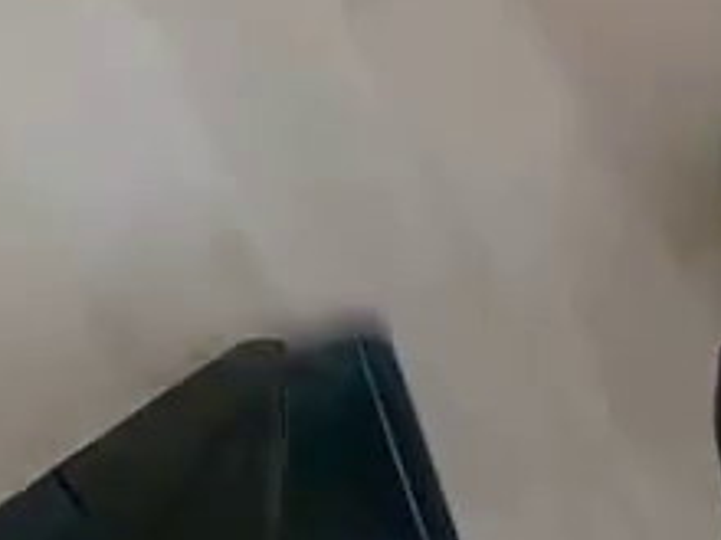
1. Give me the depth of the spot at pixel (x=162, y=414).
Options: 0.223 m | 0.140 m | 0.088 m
0.088 m
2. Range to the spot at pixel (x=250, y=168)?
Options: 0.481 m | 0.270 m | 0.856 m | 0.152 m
0.270 m
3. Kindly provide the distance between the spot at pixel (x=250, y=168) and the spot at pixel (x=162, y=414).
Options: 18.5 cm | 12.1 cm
18.5 cm
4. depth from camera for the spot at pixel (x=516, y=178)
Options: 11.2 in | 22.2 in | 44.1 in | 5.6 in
11.2 in
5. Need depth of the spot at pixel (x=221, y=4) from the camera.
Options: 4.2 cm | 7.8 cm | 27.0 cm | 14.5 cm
27.0 cm
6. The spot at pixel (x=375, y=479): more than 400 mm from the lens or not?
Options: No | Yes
No
